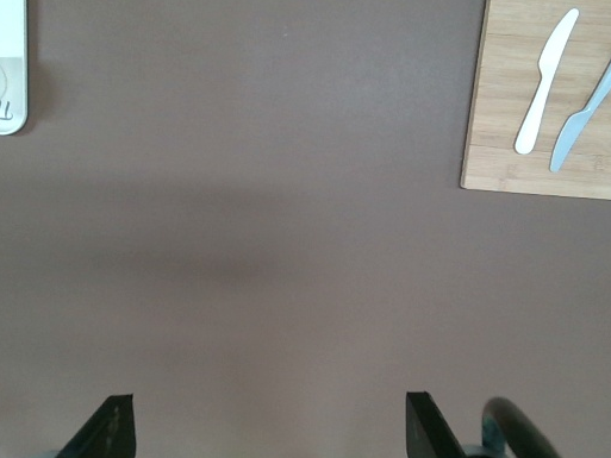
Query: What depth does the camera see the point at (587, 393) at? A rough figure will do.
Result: ~66 cm
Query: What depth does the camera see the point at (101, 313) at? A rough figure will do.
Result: ~64 cm
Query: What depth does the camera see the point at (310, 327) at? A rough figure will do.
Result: ~64 cm
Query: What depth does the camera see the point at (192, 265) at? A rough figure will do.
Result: ~62 cm
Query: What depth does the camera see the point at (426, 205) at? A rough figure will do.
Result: ~61 cm
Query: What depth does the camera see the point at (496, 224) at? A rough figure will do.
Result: ~61 cm
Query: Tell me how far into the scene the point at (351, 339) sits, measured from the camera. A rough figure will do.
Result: ~65 cm
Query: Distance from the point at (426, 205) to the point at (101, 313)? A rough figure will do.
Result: ~47 cm
